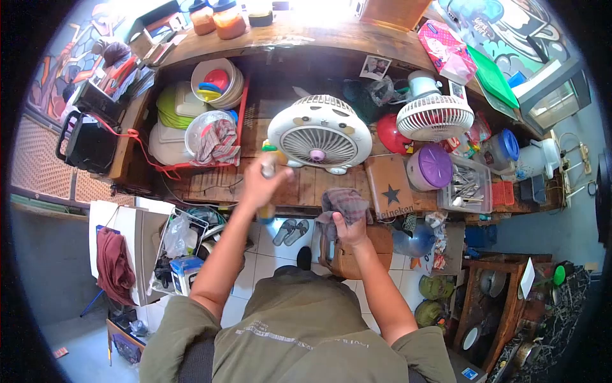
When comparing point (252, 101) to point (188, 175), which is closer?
point (188, 175)

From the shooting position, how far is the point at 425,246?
111.1 cm

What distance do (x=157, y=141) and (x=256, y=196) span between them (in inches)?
15.86

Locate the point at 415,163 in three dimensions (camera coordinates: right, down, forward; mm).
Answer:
(324, -106, 544)

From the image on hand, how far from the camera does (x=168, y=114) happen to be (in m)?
0.451

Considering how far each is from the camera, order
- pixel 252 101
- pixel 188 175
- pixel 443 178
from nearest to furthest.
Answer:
pixel 443 178
pixel 188 175
pixel 252 101

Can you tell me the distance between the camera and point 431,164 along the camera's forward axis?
511 millimetres

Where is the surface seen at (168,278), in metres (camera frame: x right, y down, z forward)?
(-0.588, 0.331, 0.595)

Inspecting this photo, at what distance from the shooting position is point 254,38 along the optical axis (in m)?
0.331

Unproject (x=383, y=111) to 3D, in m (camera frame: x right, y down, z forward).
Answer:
(0.258, -0.307, 0.617)

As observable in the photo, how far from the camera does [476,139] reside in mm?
548

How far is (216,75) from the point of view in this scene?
1.503 ft

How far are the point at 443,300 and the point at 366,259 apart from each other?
58.14 inches

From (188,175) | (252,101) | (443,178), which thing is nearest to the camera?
(443,178)

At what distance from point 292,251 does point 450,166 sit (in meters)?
1.241

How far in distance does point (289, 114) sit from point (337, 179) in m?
0.282

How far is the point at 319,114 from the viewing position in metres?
0.359

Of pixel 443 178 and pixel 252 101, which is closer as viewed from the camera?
pixel 443 178

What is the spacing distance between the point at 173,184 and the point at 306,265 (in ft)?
3.690

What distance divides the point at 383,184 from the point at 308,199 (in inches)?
9.69

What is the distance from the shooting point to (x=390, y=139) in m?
0.624

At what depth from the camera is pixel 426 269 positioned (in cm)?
127.4
